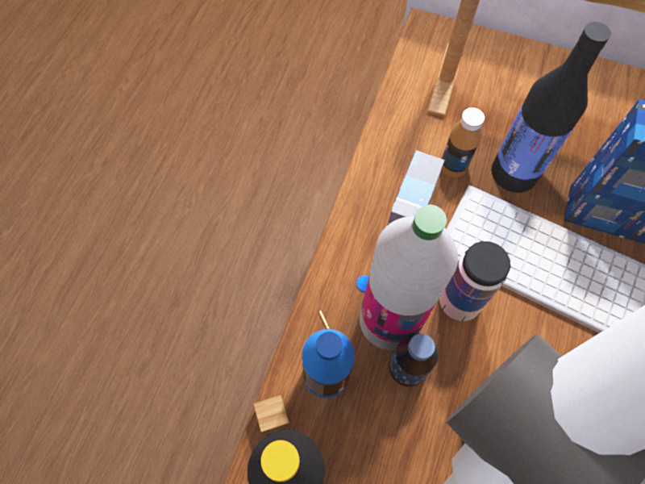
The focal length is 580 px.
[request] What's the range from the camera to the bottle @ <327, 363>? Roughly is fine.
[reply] 0.66 m
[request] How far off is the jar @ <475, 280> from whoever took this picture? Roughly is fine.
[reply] 0.70 m
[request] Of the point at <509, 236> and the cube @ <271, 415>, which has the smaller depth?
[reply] the cube @ <271, 415>
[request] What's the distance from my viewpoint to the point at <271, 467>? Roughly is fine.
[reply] 0.46 m
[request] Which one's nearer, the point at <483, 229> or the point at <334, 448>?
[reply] the point at <334, 448>
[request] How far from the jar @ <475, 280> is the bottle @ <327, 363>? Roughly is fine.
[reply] 0.20 m
